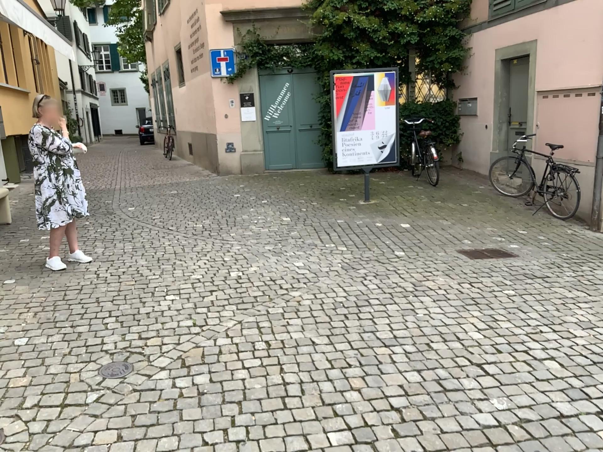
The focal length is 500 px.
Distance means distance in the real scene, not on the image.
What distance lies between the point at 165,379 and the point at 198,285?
5.17 feet

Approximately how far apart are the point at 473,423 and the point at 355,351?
89cm

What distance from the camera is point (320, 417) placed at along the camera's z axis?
2438mm

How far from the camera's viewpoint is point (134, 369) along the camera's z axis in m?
2.90

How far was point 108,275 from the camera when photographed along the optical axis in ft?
14.9

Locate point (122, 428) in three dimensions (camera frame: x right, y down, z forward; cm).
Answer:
(-81, 94, 235)

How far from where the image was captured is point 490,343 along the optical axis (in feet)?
10.5

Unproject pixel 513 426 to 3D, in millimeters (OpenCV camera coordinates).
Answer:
(1026, 945, 2381)

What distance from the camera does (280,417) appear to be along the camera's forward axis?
244cm

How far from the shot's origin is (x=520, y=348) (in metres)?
3.16

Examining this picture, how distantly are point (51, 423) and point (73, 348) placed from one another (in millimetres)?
818

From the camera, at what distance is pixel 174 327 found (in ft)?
11.4

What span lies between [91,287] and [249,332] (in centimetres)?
164

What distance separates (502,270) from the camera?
15.5ft

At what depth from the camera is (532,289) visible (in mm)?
4242

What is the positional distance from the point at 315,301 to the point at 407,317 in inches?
28.8

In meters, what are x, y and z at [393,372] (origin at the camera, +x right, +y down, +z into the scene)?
(0.55, 0.83, 2.86)
